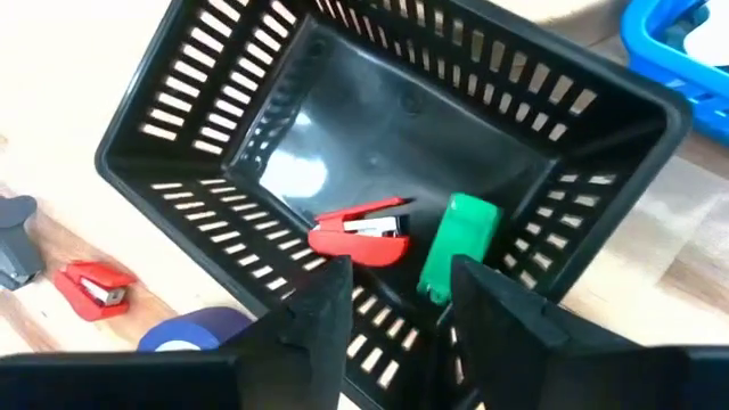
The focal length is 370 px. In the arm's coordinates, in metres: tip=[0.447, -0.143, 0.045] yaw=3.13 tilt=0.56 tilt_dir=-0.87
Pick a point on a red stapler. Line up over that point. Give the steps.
Red stapler: pixel (370, 239)
Where the gripper would land: (428, 261)
Error right in the image: about -0.021 m
Error up in the image: about 0.008 m
Image right, in the arm's axes = (cos(yaw), sin(yaw)) = (cos(3.13), sin(3.13)) = (-1.000, 0.012)
Image up, in the arm's axes = (-sin(yaw), cos(yaw)) = (-0.012, -1.000)
Move = error right * image right + error up * image up = -0.021 * (-1.000, 0.012) + 0.008 * (-0.012, -1.000) = (0.021, -0.008) m
New position = tip + move = (0.447, -0.143) + (0.021, -0.008) = (0.468, -0.151) m
Distance to move = sqrt(0.021^2 + (-0.008)^2) = 0.022 m
Lined up already (within 0.02 m)? 0.022 >= 0.02, so no
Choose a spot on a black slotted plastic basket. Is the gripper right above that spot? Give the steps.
Black slotted plastic basket: pixel (310, 107)
Where the gripper would land: (428, 261)
Error right in the image: about -0.056 m
Error up in the image: about 0.065 m
Image right, in the arm's axes = (cos(yaw), sin(yaw)) = (cos(3.13), sin(3.13)) = (-1.000, 0.012)
Image up, in the arm's axes = (-sin(yaw), cos(yaw)) = (-0.012, -1.000)
Move = error right * image right + error up * image up = -0.056 * (-1.000, 0.012) + 0.065 * (-0.012, -1.000) = (0.055, -0.066) m
New position = tip + move = (0.447, -0.143) + (0.055, -0.066) = (0.502, -0.209) m
Distance to move = sqrt(0.055^2 + (-0.066)^2) = 0.086 m
Lined up (within 0.02 m)? 0.086 >= 0.02, so no
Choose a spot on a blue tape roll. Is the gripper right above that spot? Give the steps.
Blue tape roll: pixel (198, 330)
Where the gripper would land: (428, 261)
Error right in the image: about -0.100 m
Error up in the image: about -0.033 m
Image right, in the arm's axes = (cos(yaw), sin(yaw)) = (cos(3.13), sin(3.13)) = (-1.000, 0.012)
Image up, in the arm's axes = (-sin(yaw), cos(yaw)) = (-0.012, -1.000)
Move = error right * image right + error up * image up = -0.100 * (-1.000, 0.012) + (-0.033) * (-0.012, -1.000) = (0.100, 0.032) m
New position = tip + move = (0.447, -0.143) + (0.100, 0.032) = (0.547, -0.111) m
Distance to move = sqrt(0.100^2 + 0.032^2) = 0.105 m
Lined up (within 0.02 m)? 0.105 >= 0.02, so no
